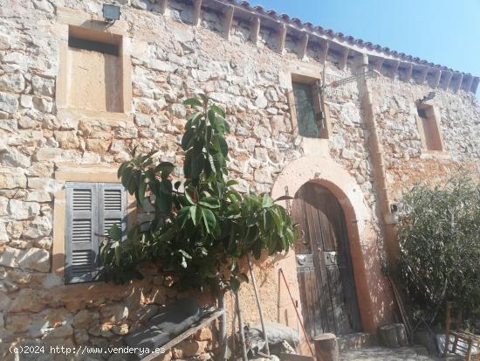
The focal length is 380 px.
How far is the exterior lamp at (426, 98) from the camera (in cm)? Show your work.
Opposite edges: (418, 103), (435, 92)
Actual size ≈ 42.3 cm
Size in the image = √((435 - 418)² + (103 - 92)²) = 20 px
Depth = focal length · actual size / size in the image = 380 · 42.3 / 20 = 803.7 cm
